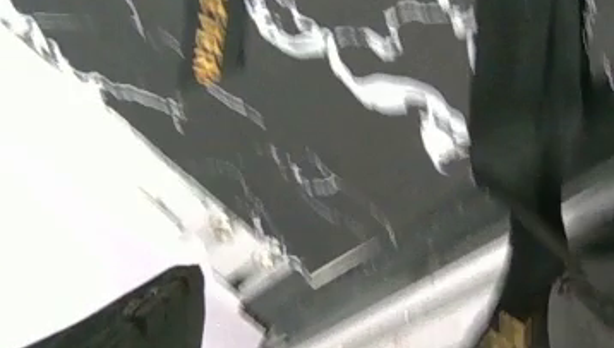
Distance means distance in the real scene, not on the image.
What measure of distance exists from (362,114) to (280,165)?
0.053 m

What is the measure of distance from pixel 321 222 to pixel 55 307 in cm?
16.1

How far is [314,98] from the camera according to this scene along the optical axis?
29.3 cm

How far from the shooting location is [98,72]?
333 millimetres

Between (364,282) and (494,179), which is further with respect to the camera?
(364,282)

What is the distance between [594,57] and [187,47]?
0.157m

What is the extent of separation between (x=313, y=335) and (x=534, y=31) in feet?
0.759

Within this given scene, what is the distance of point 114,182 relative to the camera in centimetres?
40.4

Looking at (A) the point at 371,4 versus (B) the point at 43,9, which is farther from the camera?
(B) the point at 43,9

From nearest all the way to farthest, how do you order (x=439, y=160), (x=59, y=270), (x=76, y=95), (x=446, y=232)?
(x=439, y=160) → (x=446, y=232) → (x=76, y=95) → (x=59, y=270)

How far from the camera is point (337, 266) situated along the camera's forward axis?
35.4 centimetres

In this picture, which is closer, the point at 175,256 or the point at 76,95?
the point at 76,95

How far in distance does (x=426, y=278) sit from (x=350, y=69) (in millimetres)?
111

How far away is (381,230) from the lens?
1.067ft

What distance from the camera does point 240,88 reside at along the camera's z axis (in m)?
0.305

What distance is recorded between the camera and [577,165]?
265 millimetres

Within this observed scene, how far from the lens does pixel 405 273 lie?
33.9 centimetres

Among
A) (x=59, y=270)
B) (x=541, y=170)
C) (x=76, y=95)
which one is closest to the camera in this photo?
(x=541, y=170)

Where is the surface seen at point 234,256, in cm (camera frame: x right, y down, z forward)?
(-3.8, 4.5, 40.8)

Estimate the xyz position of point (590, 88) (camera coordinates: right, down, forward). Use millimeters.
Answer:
(95, -29, 240)

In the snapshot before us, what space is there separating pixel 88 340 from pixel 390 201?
0.217 m

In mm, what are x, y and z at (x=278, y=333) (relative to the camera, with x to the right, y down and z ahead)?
(-15, 93, 434)

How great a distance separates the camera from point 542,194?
252 millimetres
